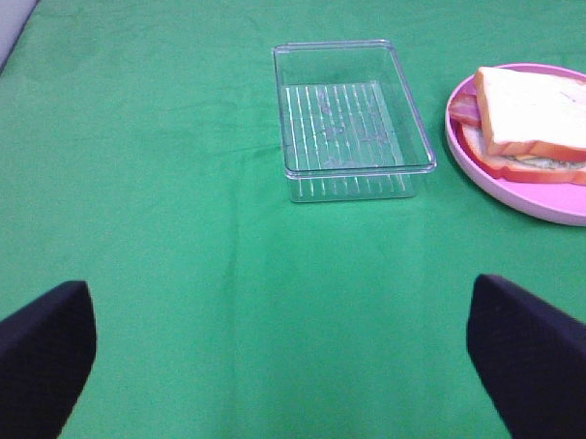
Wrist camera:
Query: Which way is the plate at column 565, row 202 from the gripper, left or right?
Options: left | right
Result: right
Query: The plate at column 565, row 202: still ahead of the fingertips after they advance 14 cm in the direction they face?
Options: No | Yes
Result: Yes
